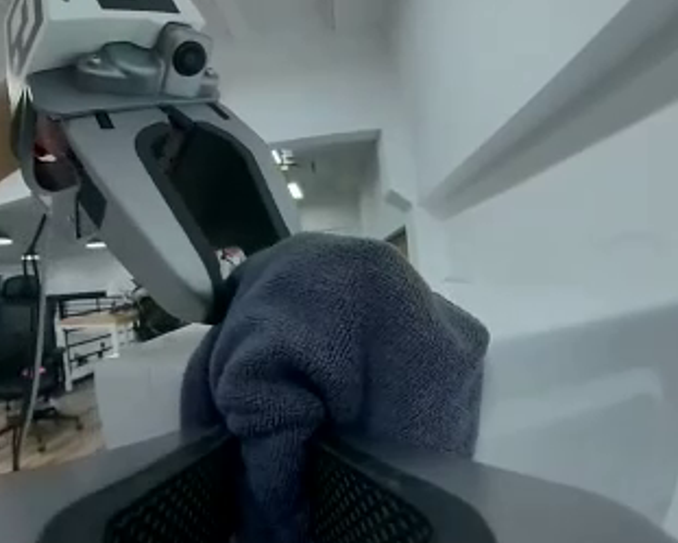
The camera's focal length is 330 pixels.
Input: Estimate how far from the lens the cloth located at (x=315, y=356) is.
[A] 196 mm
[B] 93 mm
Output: B
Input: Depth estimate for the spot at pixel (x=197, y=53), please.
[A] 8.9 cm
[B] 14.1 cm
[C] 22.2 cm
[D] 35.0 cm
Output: B
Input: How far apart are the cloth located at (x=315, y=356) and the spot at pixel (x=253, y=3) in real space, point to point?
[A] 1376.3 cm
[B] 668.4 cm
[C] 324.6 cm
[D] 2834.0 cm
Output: C
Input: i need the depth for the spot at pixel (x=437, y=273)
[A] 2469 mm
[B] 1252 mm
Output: A
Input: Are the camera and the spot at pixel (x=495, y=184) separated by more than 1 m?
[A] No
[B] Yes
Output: B
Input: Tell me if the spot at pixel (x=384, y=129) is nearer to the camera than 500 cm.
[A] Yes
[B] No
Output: A
